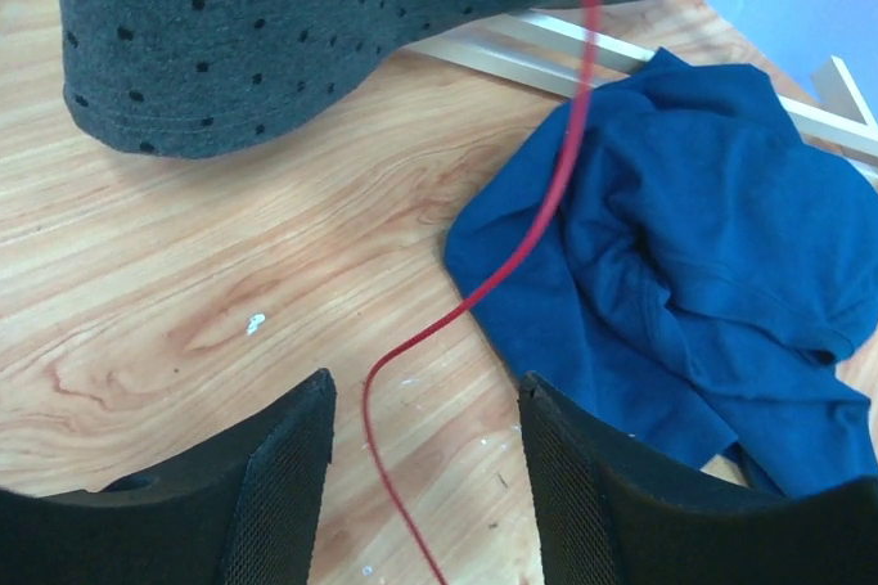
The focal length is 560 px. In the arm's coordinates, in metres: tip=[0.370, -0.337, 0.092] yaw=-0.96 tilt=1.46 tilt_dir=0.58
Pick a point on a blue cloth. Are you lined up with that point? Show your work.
Blue cloth: at (685, 307)
Going straight down, the gripper lands at: (368, 469)
Gap right in the picture: about 0.139 m
Gap up in the picture: about 0.082 m
Picture right, in the arm's axes = (cos(yaw), sin(yaw)) = (cos(-0.96), sin(-0.96)) = (0.574, -0.819)
Picture up, in the arm's axes = (-sin(yaw), cos(yaw)) = (0.819, 0.574)
Move = gap right * picture right + gap up * picture up = 0.139 * (0.574, -0.819) + 0.082 * (0.819, 0.574) = (0.147, -0.067) m
New position = tip + move = (0.370, -0.337) + (0.147, -0.067) = (0.517, -0.404) m
Length of the move = sqrt(0.147^2 + (-0.067)^2) = 0.162 m
Lined up (within 0.02 m)? 0.162 >= 0.02, so no
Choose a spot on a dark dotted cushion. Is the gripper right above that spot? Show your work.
Dark dotted cushion: at (201, 76)
Going straight down, the gripper lands at: (368, 469)
Gap right in the picture: about -0.080 m
Gap up in the picture: about 0.095 m
Picture right, in the arm's axes = (cos(yaw), sin(yaw)) = (cos(-0.96), sin(-0.96)) = (0.574, -0.819)
Picture up, in the arm's axes = (-sin(yaw), cos(yaw)) = (0.819, 0.574)
Move = gap right * picture right + gap up * picture up = -0.080 * (0.574, -0.819) + 0.095 * (0.819, 0.574) = (0.032, 0.120) m
New position = tip + move = (0.370, -0.337) + (0.032, 0.120) = (0.402, -0.217) m
Length of the move = sqrt(0.032^2 + 0.120^2) = 0.124 m
Lined up (within 0.02 m)? 0.124 >= 0.02, so no
